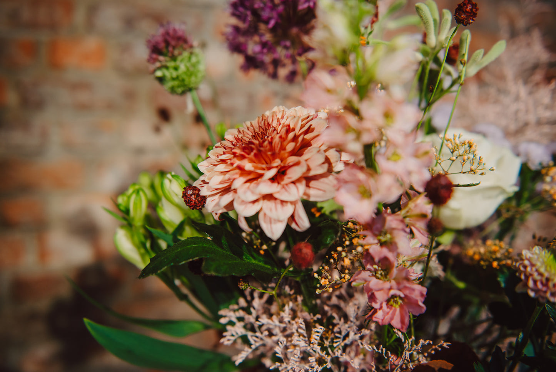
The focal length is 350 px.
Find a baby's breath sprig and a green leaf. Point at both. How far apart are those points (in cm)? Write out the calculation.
Baby's breath sprig: pixel (461, 156), depth ≈ 24.5 cm
Green leaf: pixel (211, 260), depth ≈ 19.9 cm
Gap across the image ≈ 17.6 cm
Depth gap = 24.5 - 19.9 = 4.6 cm
Distance = √(gap across the image² + depth gap²) = √(17.6² + 4.6²) = 18.2 cm
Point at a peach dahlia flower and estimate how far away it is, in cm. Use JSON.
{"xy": [271, 169], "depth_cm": 20.9}
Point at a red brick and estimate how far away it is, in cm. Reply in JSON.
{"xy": [38, 287], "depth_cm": 49.9}
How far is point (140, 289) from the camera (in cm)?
53.8
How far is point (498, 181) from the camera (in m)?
0.274
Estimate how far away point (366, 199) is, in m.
0.181
